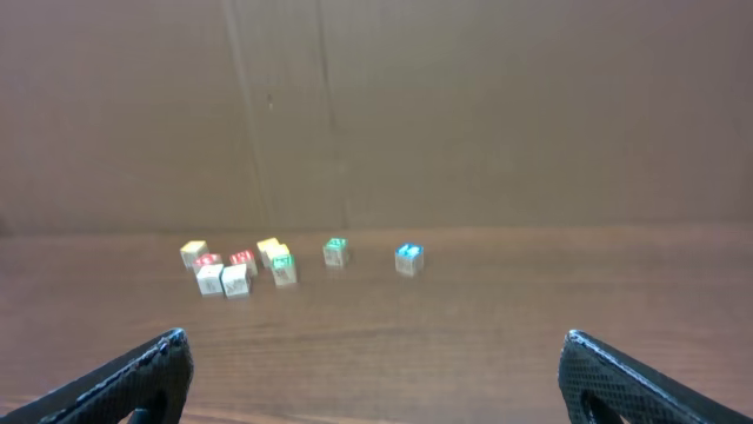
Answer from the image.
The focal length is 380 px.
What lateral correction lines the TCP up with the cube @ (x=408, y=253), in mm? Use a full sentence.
The off-center distance of the cube @ (x=408, y=253) from the gripper centerline is 46 millimeters right.
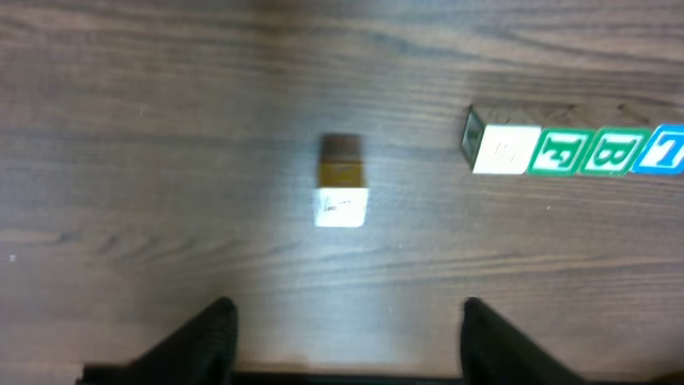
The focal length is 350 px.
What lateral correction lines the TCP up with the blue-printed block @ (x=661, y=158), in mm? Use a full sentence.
The off-center distance of the blue-printed block @ (x=661, y=158) from the gripper centerline is 180 millimeters right.
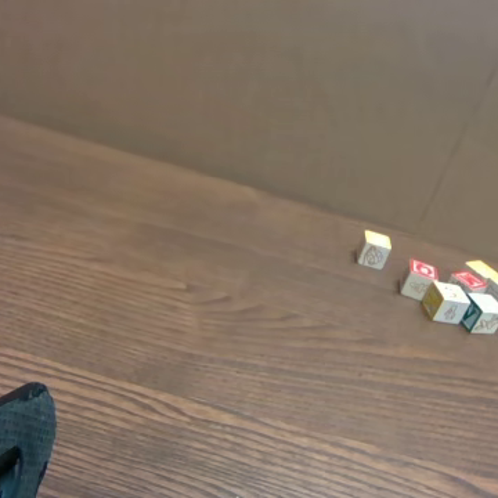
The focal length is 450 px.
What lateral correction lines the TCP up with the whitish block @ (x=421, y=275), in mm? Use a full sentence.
The off-center distance of the whitish block @ (x=421, y=275) from the gripper centerline is 145 millimeters right.
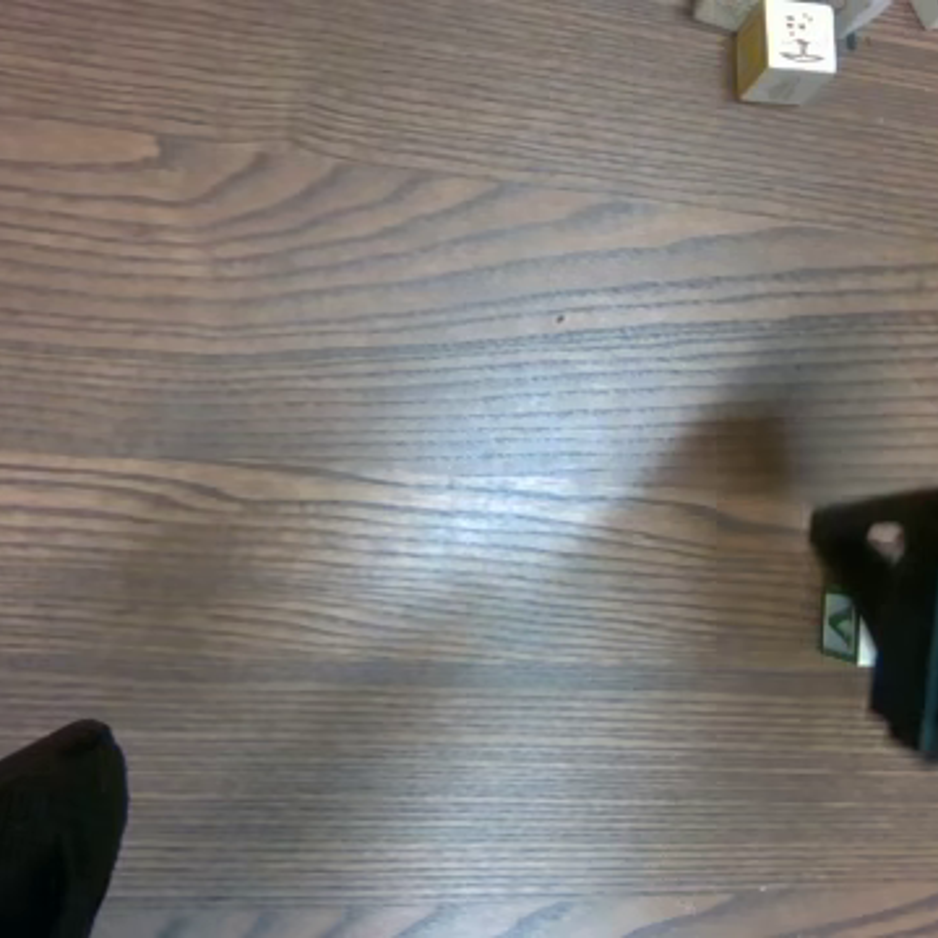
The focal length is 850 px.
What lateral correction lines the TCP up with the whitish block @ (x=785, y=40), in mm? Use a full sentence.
The off-center distance of the whitish block @ (x=785, y=40) from the gripper centerline is 95 millimeters right.
